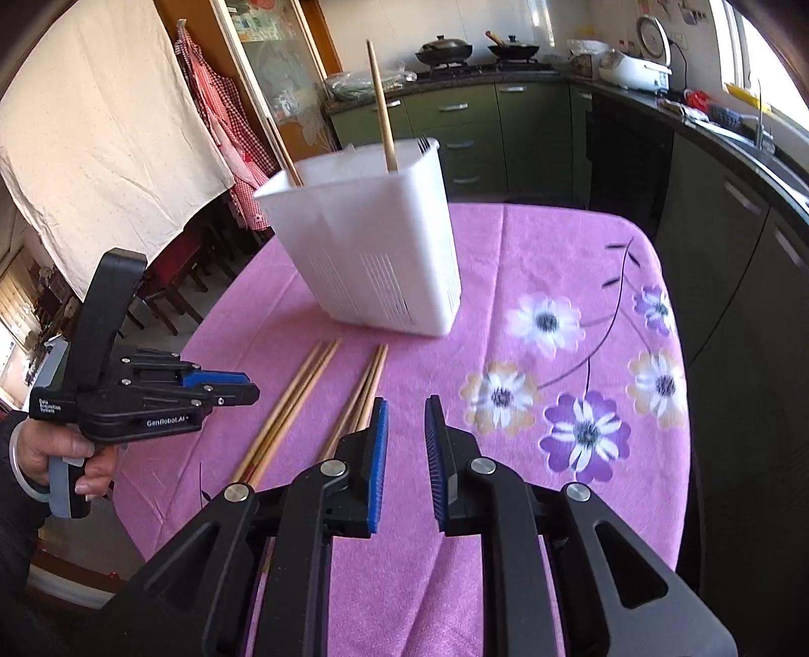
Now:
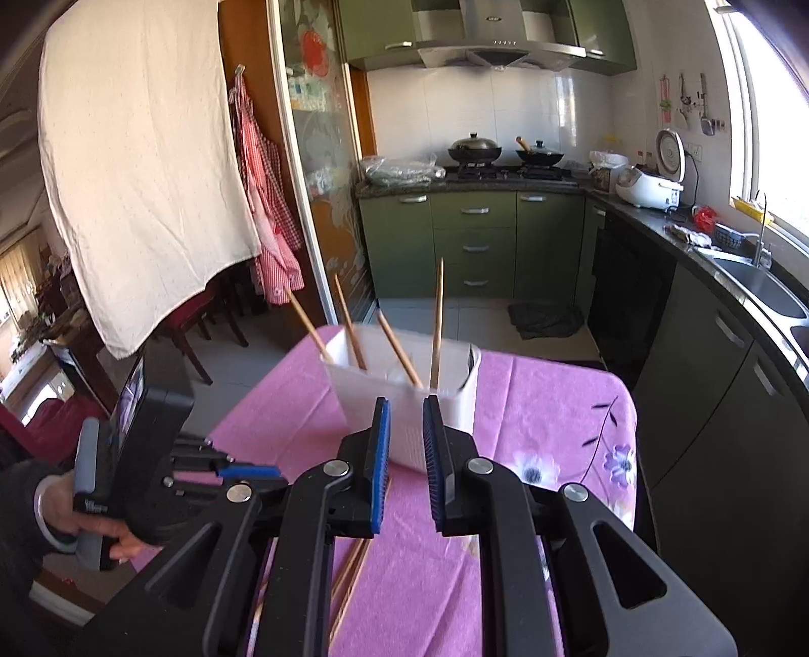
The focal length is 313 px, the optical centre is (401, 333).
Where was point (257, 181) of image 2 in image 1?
[218, 116]
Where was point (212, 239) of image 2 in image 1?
[182, 183]
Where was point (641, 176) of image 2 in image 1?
[624, 57]
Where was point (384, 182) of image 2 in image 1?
[353, 95]
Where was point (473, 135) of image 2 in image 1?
[440, 37]
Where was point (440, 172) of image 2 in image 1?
[411, 76]
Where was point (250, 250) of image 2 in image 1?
[223, 183]
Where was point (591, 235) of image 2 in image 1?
[580, 121]
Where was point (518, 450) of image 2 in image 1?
[523, 294]
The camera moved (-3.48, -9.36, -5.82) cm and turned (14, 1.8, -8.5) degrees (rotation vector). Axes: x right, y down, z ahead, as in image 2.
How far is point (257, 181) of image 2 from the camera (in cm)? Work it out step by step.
Match in image 1: (218, 116)
Lens distortion: too large to triangulate
Depth by eye ≈ 102.5 cm
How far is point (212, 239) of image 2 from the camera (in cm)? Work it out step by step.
Match in image 1: (182, 183)
Lens distortion: too large to triangulate
Depth by eye ≈ 103.1 cm
